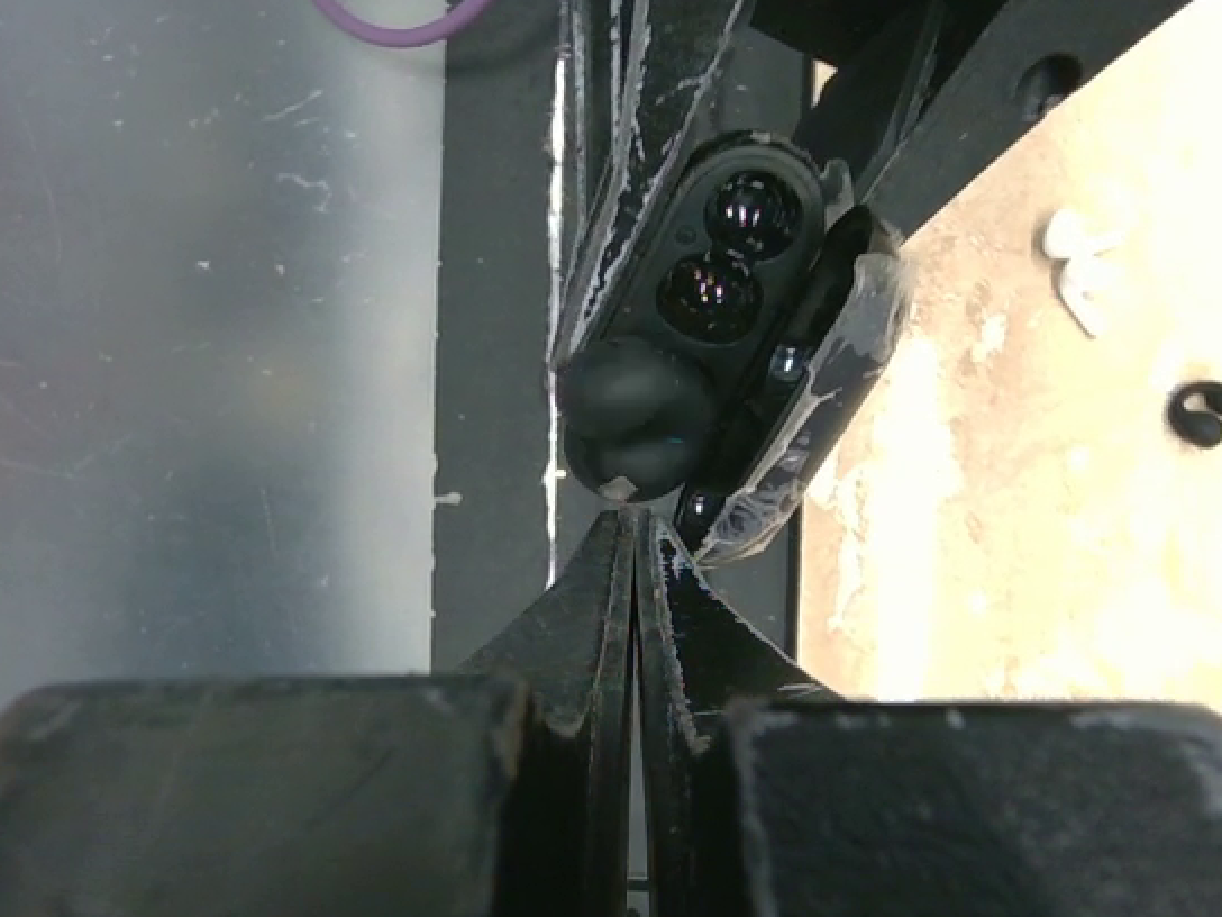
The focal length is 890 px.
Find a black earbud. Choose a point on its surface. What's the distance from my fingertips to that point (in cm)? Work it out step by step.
Where the fingertips would meet: at (636, 527), depth ≈ 14.9 cm
Black earbud: at (1198, 428), depth ≈ 33.5 cm
Ahead = object depth - fingertip depth = 33.5 - 14.9 = 18.6 cm
Right of the fingertips ≈ 21.4 cm
Down from the fingertips ≈ -1.5 cm
Straight-line distance = sqrt(ahead^2 + right^2 + down^2) = sqrt(18.6^2 + 21.4^2 + (-1.5)^2) = 28.4 cm
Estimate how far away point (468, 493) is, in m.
0.362
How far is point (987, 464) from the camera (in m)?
0.351
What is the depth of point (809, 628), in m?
0.360
